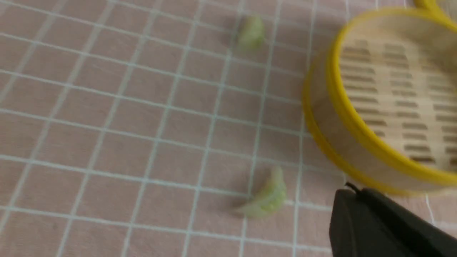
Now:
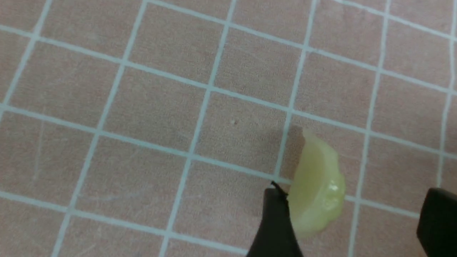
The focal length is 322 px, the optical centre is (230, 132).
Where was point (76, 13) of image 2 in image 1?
out of view
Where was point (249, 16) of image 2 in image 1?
out of view
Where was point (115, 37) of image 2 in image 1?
out of view
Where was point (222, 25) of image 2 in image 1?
out of view
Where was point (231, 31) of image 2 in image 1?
out of view
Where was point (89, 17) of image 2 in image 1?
out of view
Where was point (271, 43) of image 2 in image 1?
out of view
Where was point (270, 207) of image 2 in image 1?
on the gripper
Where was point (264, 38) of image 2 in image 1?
out of view
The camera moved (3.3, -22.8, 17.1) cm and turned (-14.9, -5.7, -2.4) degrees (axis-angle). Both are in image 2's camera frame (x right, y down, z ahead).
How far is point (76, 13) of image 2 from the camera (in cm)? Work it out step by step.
In image 1: out of view, so can't triangulate
Depth ≈ 18.1 cm
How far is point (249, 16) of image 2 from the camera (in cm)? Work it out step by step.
In image 1: out of view, so can't triangulate
Depth ≈ 19.6 cm
